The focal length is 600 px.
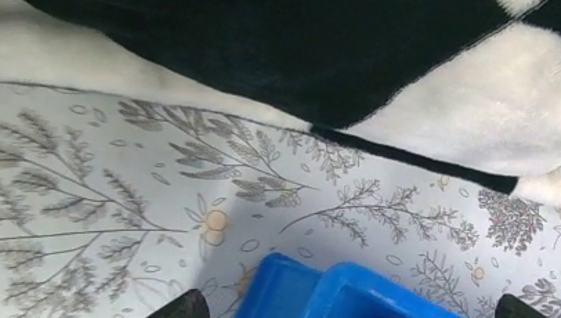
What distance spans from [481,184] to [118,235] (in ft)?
0.68

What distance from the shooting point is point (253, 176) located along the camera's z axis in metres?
0.30

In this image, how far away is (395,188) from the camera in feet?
1.10

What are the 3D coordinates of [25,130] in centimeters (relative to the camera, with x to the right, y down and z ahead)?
(-10.6, -1.1, 26.9)

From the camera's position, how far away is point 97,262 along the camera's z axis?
0.28 metres

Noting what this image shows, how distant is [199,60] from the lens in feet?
0.80

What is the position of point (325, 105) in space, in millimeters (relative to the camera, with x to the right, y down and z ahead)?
(20, -22, 259)

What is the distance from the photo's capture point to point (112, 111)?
282 mm

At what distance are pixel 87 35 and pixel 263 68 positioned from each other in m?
0.08

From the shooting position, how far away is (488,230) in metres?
0.36

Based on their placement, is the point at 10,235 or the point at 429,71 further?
the point at 10,235

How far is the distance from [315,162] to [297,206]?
26 millimetres

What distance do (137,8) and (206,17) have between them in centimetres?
2.2

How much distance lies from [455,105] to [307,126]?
0.269 ft

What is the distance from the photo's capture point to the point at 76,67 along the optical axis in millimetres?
264

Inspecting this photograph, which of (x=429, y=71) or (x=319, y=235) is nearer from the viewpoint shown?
(x=429, y=71)

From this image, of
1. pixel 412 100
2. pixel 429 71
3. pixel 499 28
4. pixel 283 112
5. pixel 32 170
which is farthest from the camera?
pixel 283 112

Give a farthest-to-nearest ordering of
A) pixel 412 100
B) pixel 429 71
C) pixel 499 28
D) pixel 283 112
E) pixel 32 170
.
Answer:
pixel 283 112 → pixel 32 170 → pixel 412 100 → pixel 429 71 → pixel 499 28

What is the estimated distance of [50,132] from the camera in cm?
27.3

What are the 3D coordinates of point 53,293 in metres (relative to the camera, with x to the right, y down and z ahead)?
(-0.098, 0.059, 0.268)

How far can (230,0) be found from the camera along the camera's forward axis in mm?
201

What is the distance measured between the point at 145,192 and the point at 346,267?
107 mm

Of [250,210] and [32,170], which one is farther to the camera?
[250,210]
